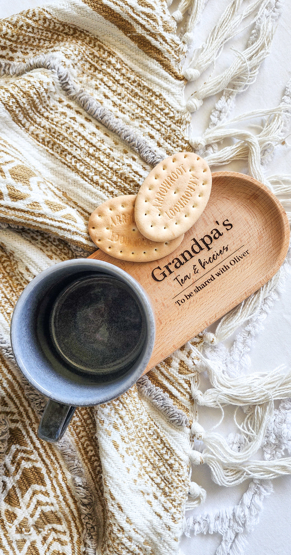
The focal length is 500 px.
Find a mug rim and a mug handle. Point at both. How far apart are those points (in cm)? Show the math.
Mug rim: pixel (104, 387), depth ≈ 31.1 cm
Mug handle: pixel (54, 421), depth ≈ 30.2 cm
Offset across the image ≈ 3.5 cm
Depth offset = 31.1 - 30.2 = 0.9 cm
Total distance = √(offset across the image² + depth offset²) = √(3.5² + 0.9²) = 3.6 cm
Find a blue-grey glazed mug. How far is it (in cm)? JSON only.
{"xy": [80, 337], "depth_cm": 34.5}
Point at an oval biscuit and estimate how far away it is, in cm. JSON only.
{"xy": [125, 232], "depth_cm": 36.3}
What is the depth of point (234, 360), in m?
0.39
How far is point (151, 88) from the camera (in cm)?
38.1
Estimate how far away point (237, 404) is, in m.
0.39
